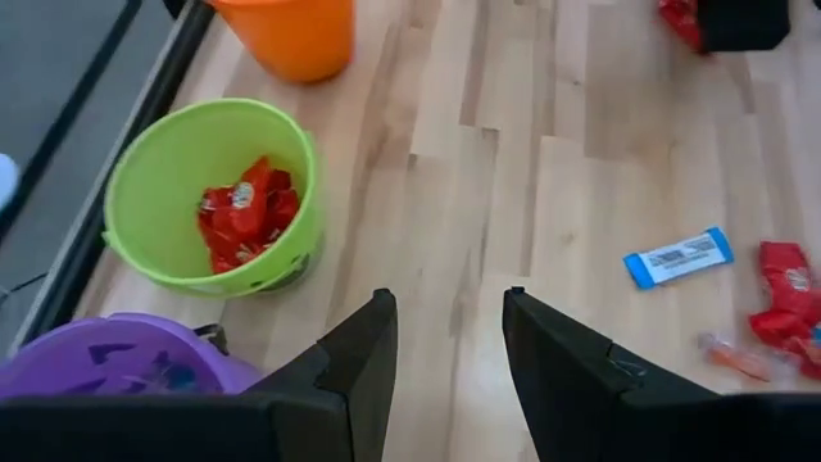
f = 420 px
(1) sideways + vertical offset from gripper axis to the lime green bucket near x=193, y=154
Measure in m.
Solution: left 0.195 m, then up 0.001 m
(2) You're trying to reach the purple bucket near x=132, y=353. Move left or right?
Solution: left
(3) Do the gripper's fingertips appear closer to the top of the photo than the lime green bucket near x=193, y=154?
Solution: no
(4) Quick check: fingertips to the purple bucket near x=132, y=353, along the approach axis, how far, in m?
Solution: 0.144 m
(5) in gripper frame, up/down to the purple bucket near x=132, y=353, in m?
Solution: down 0.120 m
